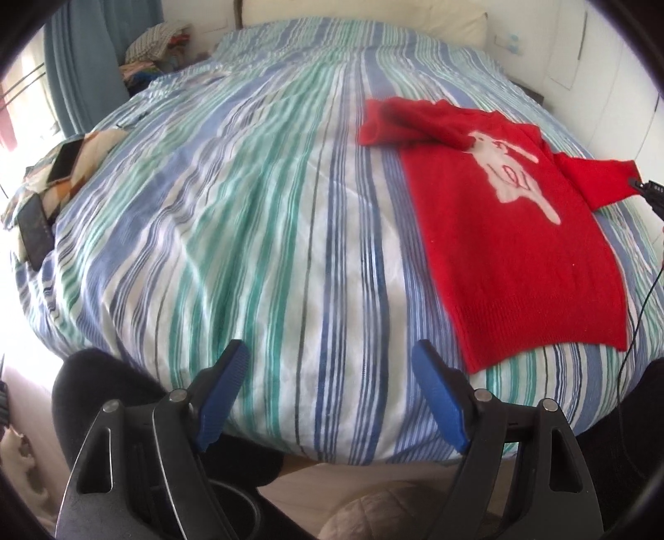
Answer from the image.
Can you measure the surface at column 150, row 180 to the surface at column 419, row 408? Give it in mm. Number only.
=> 396
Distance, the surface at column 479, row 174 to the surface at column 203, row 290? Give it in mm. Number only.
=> 330
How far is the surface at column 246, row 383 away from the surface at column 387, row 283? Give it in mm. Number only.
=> 123
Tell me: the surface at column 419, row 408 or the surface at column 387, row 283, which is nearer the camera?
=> surface at column 419, row 408
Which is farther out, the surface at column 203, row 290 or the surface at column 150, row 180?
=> surface at column 150, row 180
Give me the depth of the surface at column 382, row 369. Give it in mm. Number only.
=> 155
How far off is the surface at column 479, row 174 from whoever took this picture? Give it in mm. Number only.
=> 266
